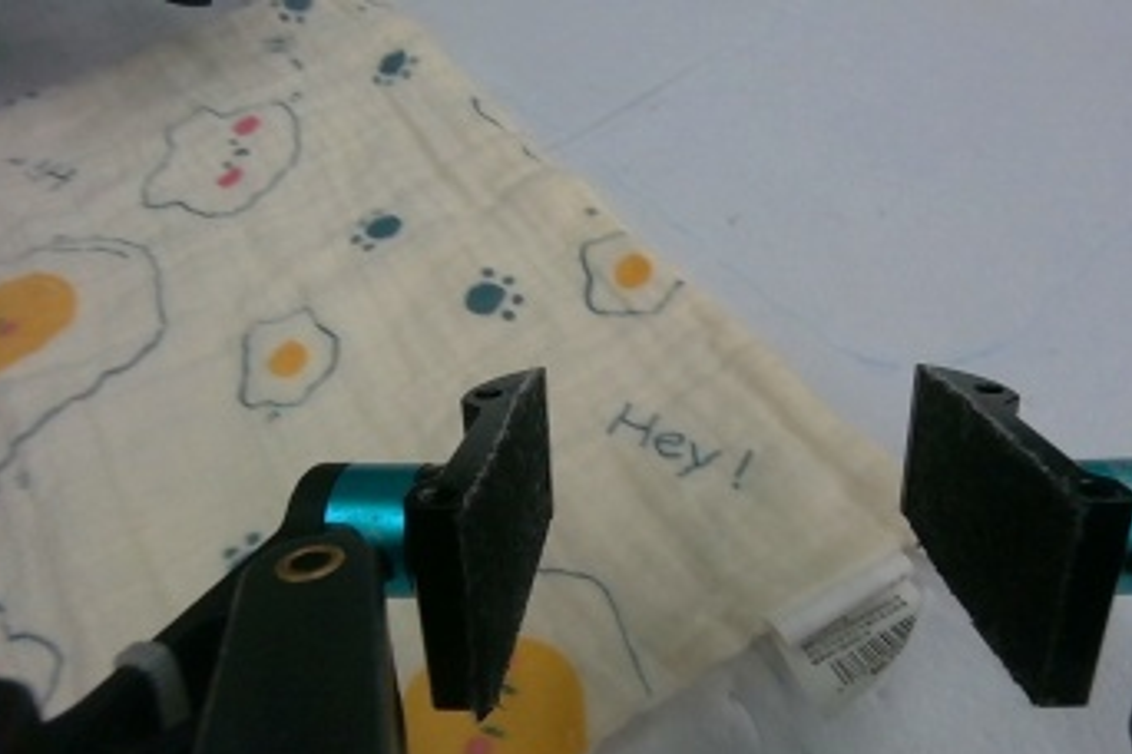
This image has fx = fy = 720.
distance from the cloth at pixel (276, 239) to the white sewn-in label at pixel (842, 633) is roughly 187 millimeters
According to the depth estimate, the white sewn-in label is 136 millimeters from the camera.
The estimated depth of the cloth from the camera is 210 millimeters.
